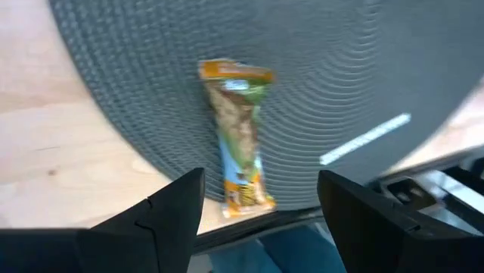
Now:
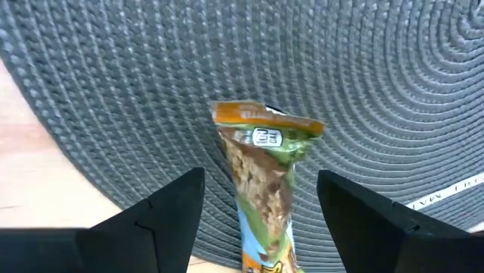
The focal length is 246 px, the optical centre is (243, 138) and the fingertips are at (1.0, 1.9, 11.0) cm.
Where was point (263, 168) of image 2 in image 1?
[236, 104]
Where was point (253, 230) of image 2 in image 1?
[231, 154]
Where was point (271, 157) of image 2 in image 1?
[240, 97]
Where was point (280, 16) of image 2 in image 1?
[242, 4]
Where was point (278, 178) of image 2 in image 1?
[246, 112]
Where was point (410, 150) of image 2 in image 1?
[339, 101]
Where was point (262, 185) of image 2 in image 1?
[236, 117]
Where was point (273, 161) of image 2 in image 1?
[241, 99]
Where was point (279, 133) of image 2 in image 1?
[245, 82]
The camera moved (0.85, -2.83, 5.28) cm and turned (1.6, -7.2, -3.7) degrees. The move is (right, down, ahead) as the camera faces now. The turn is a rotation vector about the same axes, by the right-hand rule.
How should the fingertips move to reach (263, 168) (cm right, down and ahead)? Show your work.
Same point in image 1: (236, 104)
Lens distortion: small
Corrected for the turn = (236, 104) rotated by (-1.6, 7.2, 3.7) degrees = (269, 111)
Disparity in y = 111 - 168 = -57 px
Pixels from centre = 111 - 138 = -27 px
Depth = (focal length * move down - pixels from centre * move ahead) / disparity = (246 * (-2.83) - (-27) * 5.28) / (-57) = (-696.18 - (-142.56)) / (-57) = -553.62 / (-57) = 9.7 cm
Right of the camera = (x - centre x) * depth / focal length = (263 - 243) * 9.7 / 246 = 0.8 cm
Down from the camera = (y - centre y) * depth / focal length = (168 - 138) * 9.7 / 246 = 1.2 cm
From the fingertips = (right, down, depth) - fingertips = (0.8, 1.2, 9.7) - (1.0, 1.9, 11.0) = (-0.2, -0.7, -1.3) cm
Between the fingers? maybe
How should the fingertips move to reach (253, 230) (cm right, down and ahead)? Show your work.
Same point in image 1: (231, 154)
Lens distortion: small
Corrected for the turn = (231, 154) rotated by (-1.6, 7.2, 3.7) degrees = (261, 161)
Disparity in y = 161 - 230 = -69 px
Pixels from centre = 161 - 138 = 23 px
Depth = (focal length * move down - pixels from centre * move ahead) / disparity = (246 * (-2.83) - 23 * 5.28) / (-69) = (-696.18 - 121.44) / (-69) = -817.62 / (-69) = 11.8 cm
Right of the camera = (x - centre x) * depth / focal length = (253 - 243) * 11.8 / 246 = 0.5 cm
Down from the camera = (y - centre y) * depth / focal length = (230 - 138) * 11.8 / 246 = 4.4 cm
From the fingertips = (right, down, depth) - fingertips = (0.5, 4.4, 11.8) - (1.0, 1.9, 11.0) = (-0.5, 2.5, 0.8) cm
Between the fingers? no
